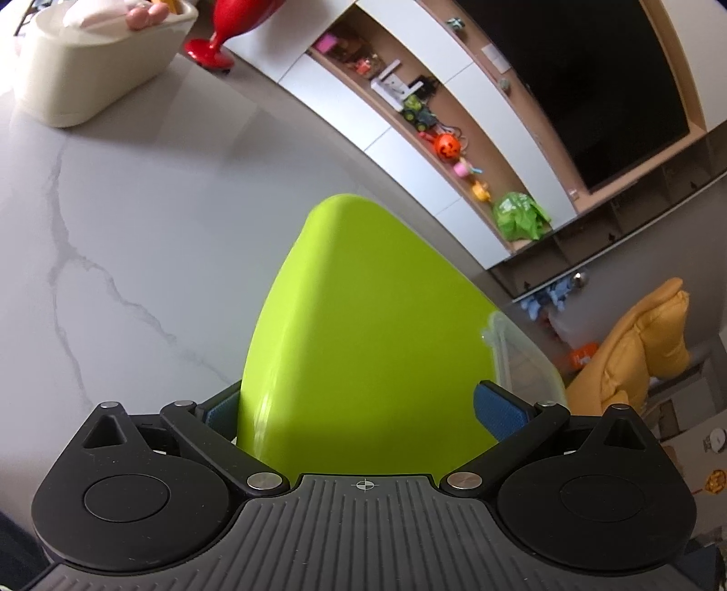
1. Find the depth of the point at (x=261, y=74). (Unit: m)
1.34 metres.
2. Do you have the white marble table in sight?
Yes.
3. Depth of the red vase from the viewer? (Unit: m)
0.95 metres.
